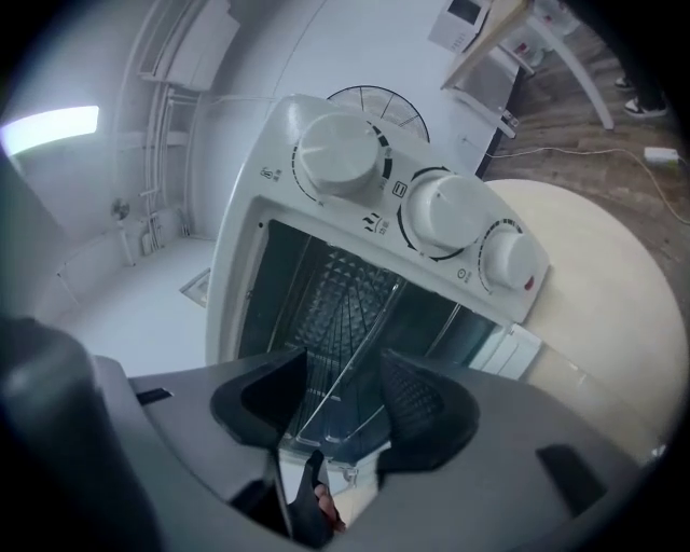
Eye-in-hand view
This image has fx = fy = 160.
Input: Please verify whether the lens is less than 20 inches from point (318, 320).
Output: Yes.
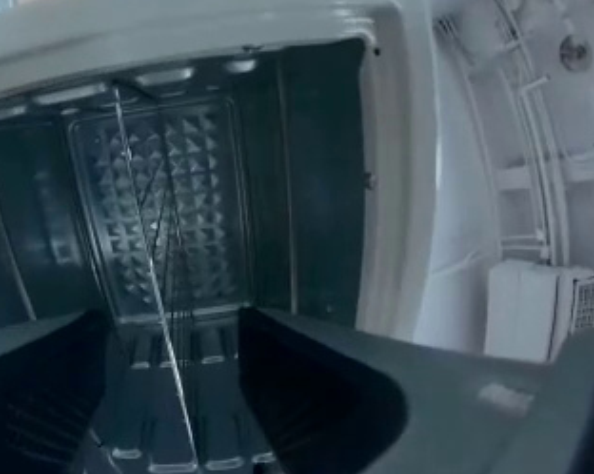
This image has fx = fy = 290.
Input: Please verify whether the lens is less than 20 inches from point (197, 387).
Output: Yes.
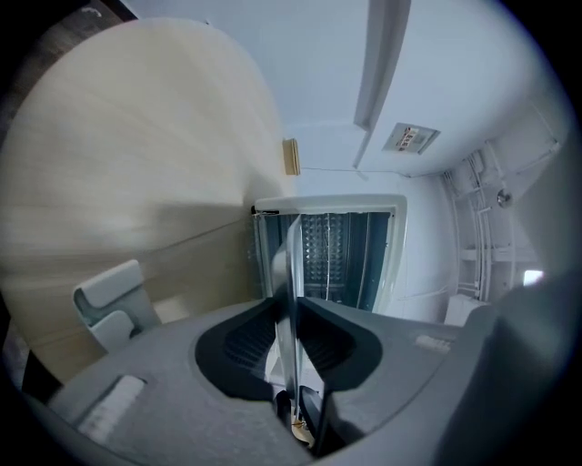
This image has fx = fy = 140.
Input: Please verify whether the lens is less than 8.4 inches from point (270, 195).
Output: No.
